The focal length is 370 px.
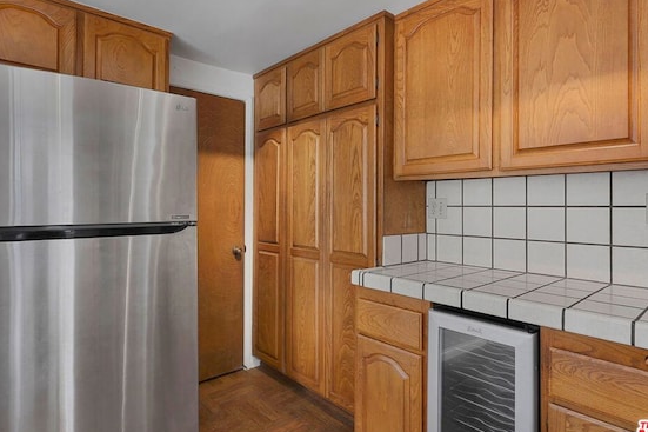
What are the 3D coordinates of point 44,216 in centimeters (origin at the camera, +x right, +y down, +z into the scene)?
(-92, 0, 121)

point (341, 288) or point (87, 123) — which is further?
point (341, 288)

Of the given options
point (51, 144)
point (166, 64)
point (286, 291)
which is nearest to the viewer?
point (51, 144)

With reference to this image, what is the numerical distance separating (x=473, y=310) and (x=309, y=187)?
1231mm

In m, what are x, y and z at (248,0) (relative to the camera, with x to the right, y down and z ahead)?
(-0.36, -1.02, 1.74)

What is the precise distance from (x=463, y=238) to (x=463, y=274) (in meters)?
0.35

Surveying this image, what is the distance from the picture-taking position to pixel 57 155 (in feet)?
4.02

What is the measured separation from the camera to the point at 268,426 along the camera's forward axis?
2.10 meters

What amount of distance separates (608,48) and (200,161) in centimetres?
218

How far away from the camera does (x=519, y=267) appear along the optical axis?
179 centimetres

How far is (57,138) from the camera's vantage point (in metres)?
1.22

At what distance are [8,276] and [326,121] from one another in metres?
1.60

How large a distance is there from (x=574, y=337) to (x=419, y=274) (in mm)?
648

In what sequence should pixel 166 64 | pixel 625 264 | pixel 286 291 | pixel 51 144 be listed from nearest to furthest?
pixel 51 144
pixel 625 264
pixel 166 64
pixel 286 291

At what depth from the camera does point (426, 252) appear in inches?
84.7

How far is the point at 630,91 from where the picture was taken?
125cm

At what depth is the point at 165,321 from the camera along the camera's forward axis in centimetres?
147

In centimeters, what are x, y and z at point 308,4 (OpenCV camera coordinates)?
(-7, -102, 177)

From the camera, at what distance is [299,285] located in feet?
7.76

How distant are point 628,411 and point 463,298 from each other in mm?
513

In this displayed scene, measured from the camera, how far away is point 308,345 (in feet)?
7.55

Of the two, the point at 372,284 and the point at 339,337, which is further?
the point at 339,337

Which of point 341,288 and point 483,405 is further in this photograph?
point 341,288
